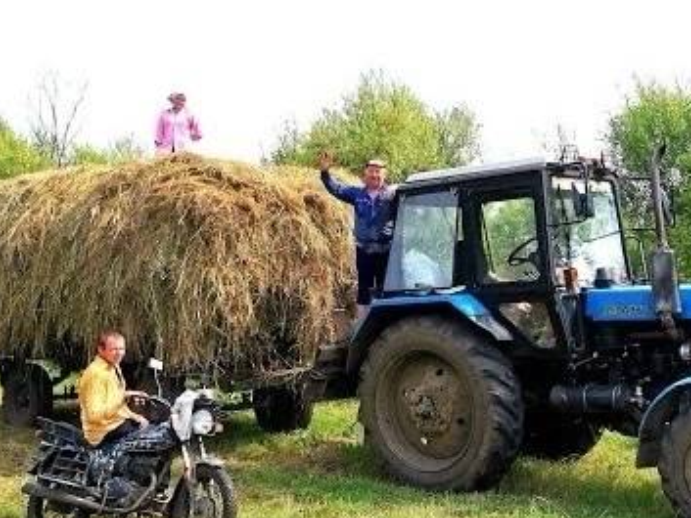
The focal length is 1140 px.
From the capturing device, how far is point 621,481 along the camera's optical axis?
8769mm

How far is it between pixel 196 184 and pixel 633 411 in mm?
3874

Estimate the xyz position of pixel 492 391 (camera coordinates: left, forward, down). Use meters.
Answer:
(-1.03, 8.03, 0.93)

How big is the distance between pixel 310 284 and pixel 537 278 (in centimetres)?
217

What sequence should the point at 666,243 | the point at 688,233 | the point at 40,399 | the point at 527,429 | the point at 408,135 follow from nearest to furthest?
the point at 666,243 < the point at 527,429 < the point at 40,399 < the point at 688,233 < the point at 408,135

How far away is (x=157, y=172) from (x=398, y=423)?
9.59ft

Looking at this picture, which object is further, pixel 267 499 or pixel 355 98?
pixel 355 98

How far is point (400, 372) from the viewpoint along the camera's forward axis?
28.7 feet

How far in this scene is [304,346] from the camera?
9.63 meters

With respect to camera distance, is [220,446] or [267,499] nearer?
[267,499]

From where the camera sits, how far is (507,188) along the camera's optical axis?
27.5 feet

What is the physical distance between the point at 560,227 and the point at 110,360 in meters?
3.26

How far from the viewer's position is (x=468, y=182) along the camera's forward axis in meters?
8.51

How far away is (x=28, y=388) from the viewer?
450 inches

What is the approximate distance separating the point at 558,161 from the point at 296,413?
406 cm

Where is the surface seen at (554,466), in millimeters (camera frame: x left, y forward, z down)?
(-1697, 9296, 1680)

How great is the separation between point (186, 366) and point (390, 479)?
1.84 meters

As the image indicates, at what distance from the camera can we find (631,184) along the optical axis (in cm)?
903

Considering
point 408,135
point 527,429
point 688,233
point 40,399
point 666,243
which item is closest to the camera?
point 666,243

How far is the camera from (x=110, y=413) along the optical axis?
738 cm

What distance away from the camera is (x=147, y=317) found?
925 centimetres

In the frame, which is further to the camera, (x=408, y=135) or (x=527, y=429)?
(x=408, y=135)

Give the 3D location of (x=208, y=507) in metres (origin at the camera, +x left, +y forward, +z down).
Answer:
(0.83, 7.00, 1.51)
